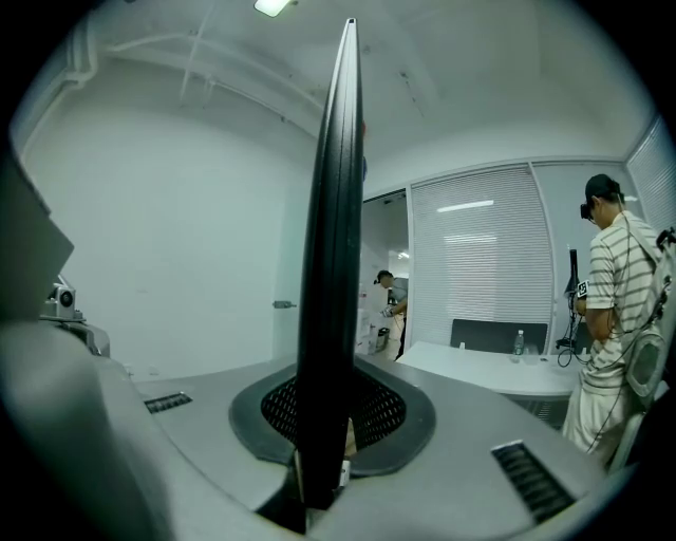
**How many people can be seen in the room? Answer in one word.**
Two

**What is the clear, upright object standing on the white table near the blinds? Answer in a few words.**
A plastic bottle

**Looking at this photo, what's the depth of the spot located at (334, 210)? Reply in plain English.**
About 0.07 metres.

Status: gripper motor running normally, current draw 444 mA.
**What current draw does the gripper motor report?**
The gripper motor reports a current draw of 444 mA.

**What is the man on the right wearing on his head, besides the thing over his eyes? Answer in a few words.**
A dark cap

